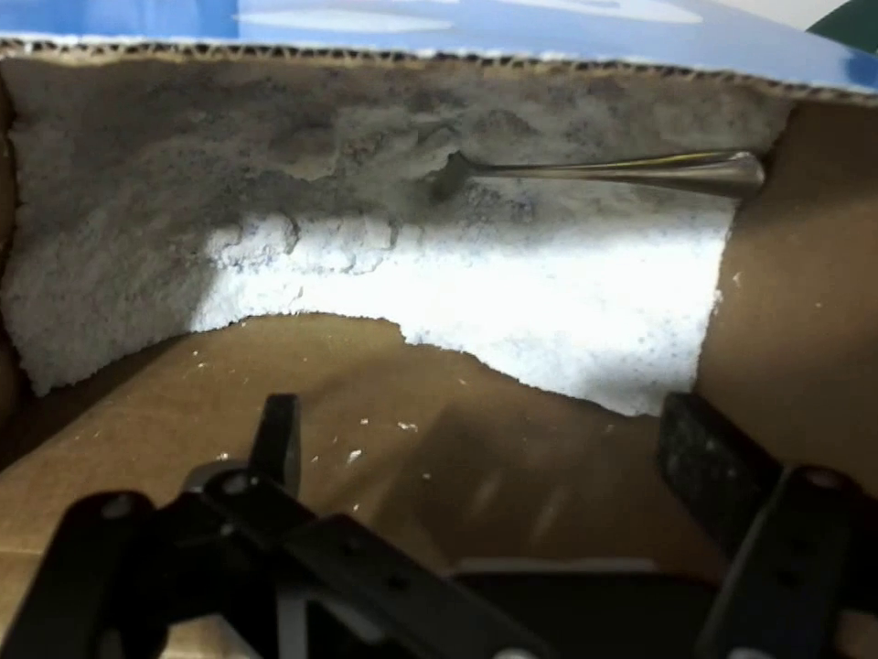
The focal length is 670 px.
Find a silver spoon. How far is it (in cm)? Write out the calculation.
Pixel: (627, 172)
Edges: (432, 177), (763, 174)
Size in pixels = √((763 - 432)² + (177 - 174)²) = 331 px
True size ≈ 13.1 cm
Distance from the camera = focal length · true size / size in pixels = 670 · 13.1 / 331 = 26.5 cm
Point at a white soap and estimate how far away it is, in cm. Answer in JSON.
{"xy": [352, 248], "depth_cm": 33.2}
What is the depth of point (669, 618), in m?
0.086
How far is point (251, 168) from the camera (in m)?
0.312
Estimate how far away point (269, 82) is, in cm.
28.6
